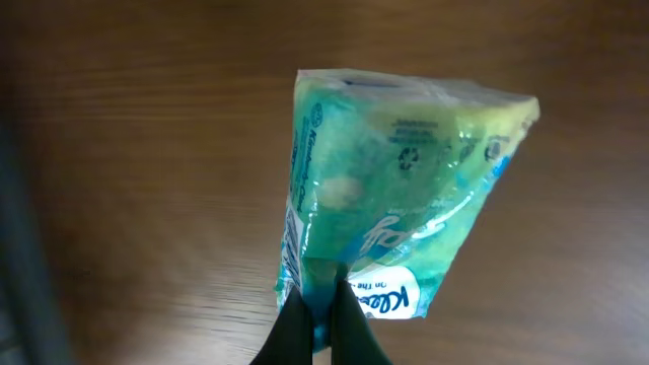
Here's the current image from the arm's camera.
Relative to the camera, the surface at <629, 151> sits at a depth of 0.146 meters.
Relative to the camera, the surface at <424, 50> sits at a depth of 0.160 meters.
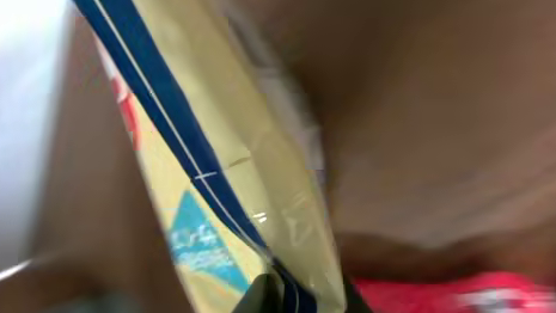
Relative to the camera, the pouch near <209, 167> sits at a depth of 0.075 meters.
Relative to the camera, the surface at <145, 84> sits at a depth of 0.074 meters.
